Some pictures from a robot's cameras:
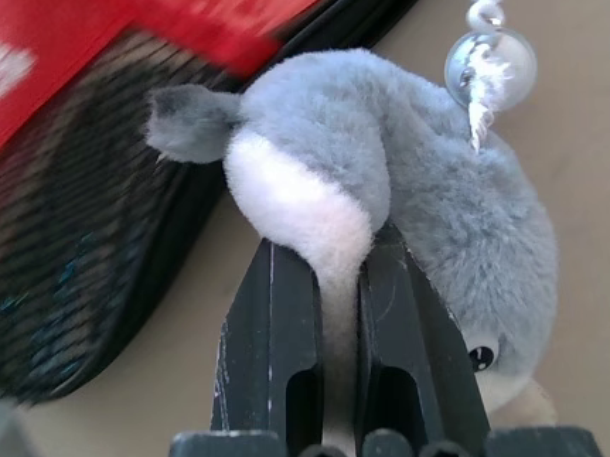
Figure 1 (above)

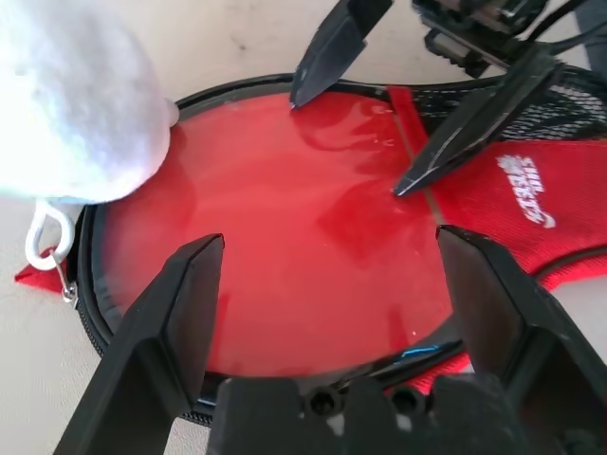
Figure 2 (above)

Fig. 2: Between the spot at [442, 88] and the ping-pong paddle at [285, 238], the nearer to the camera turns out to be the ping-pong paddle at [285, 238].
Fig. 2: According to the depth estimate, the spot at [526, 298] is 8.2 cm from the camera.
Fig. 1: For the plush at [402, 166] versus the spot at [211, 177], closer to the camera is the plush at [402, 166].
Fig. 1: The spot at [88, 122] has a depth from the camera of 16.5 cm.
